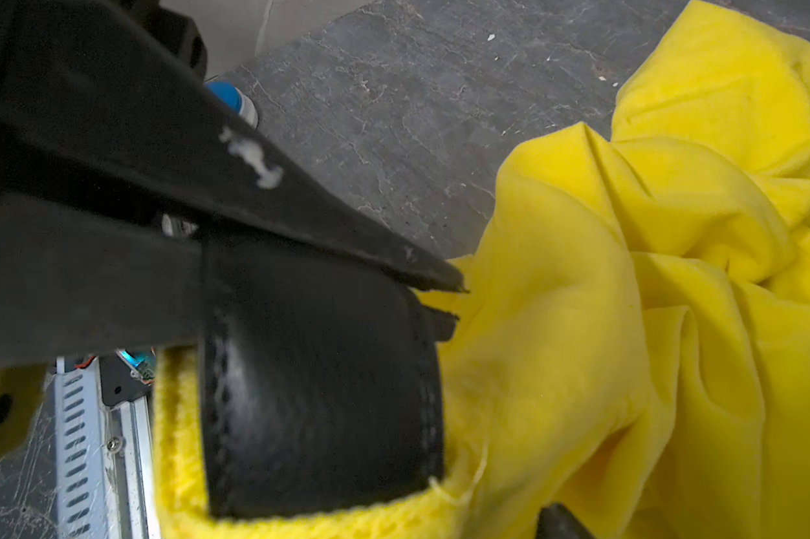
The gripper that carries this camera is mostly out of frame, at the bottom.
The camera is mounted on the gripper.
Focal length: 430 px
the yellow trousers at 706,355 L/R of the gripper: right
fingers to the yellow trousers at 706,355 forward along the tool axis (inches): 5.2
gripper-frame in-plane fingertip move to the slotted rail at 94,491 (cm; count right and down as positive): -23.5, 20.2
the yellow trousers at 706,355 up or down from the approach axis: down
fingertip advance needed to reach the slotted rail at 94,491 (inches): 6.5
